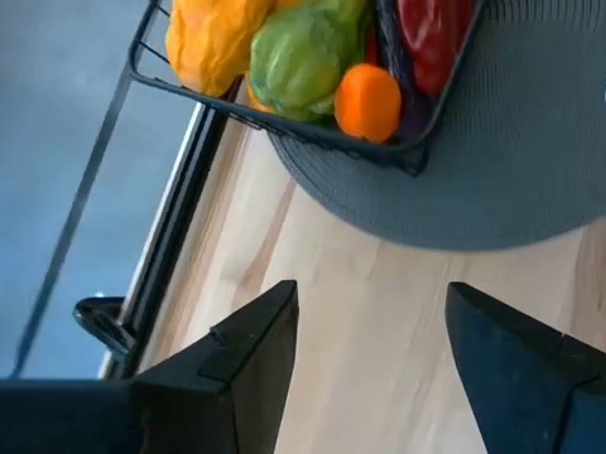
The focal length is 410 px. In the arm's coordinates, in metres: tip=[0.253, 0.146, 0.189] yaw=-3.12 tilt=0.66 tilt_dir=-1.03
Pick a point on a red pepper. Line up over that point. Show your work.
Red pepper: at (438, 42)
Where the gripper would land: (459, 311)
Error right in the image ≈ 0.010 m (measured parallel to the ground, though from here the point appears left of the landing spot)
Error up in the image ≈ 0.142 m
Image right, in the arm's axes = (cos(yaw), sin(yaw)) = (cos(-3.12), sin(-3.12)) = (-1.000, -0.022)
Image up, in the arm's axes = (-sin(yaw), cos(yaw)) = (0.022, -1.000)
Move = error right · image right + error up · image up = 0.010 · (-1.000, -0.022) + 0.142 · (0.022, -1.000) = (-0.007, -0.142) m
Goal = tip + move = (0.253, 0.146) + (-0.007, -0.142) = (0.246, 0.004) m
Distance to move = √((-0.007)² + (-0.142)²) = 0.142 m
Already lined up (within 0.02 m)? 0.142 ≥ 0.02, so no
